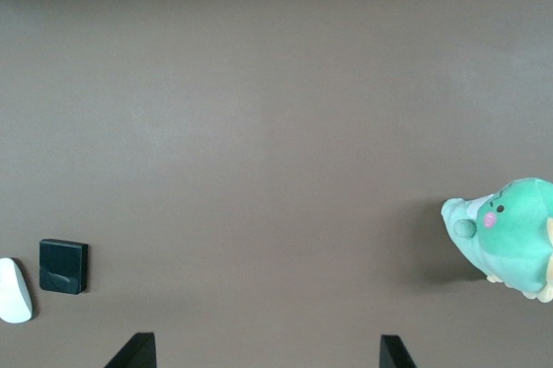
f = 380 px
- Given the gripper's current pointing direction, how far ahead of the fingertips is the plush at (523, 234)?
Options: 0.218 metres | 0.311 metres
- 0.218 metres
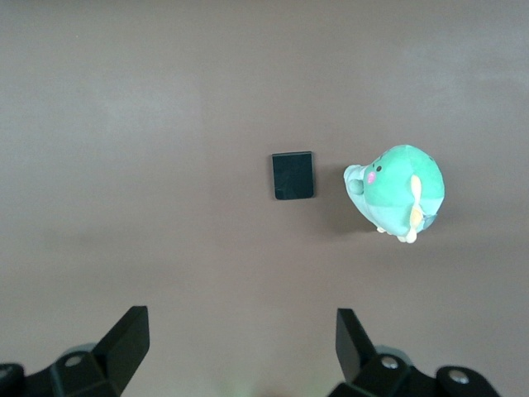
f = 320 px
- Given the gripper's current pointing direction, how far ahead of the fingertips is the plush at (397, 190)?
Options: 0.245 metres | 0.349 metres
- 0.245 metres
